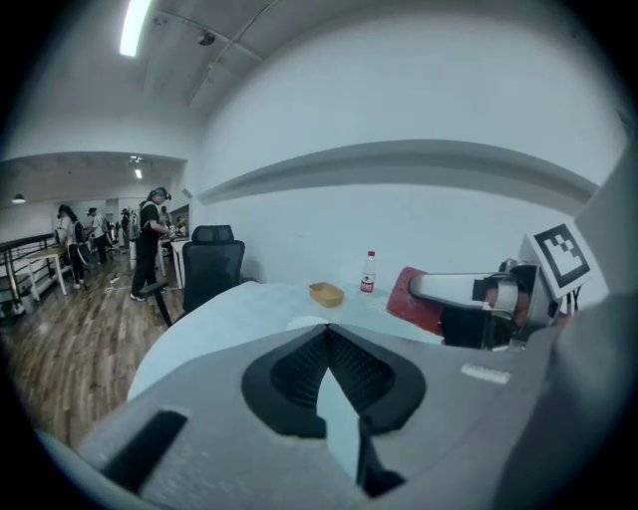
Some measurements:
Query: Now find how far the point at (438, 252) is from the meat near (409, 297).
Result: Somewhere around 67.9 cm.
Query: Please estimate how far the point at (248, 190) lies from the point at (214, 132).
Result: It comes to 139.1 cm.
Query: What's the camera's distance to the meat near (409, 297)?
Result: 16.1 cm from the camera.
Query: Could you work out the distance between the point at (431, 130) and the point at (231, 213)?
Result: Looks like 194.1 cm.
Query: Where along the depth axis is the point at (321, 216), counting from the camera?
Result: I'd estimate 97.3 cm.
Query: Is the gap between the camera and the point at (248, 190) smaller than 300 cm? True or false?
Result: true
Query: Find the depth of the point at (431, 130).
Result: Maybe 44.4 cm.
Query: Checking: how far is the point at (438, 252) from my camera right now?
Result: Close to 64.0 cm.
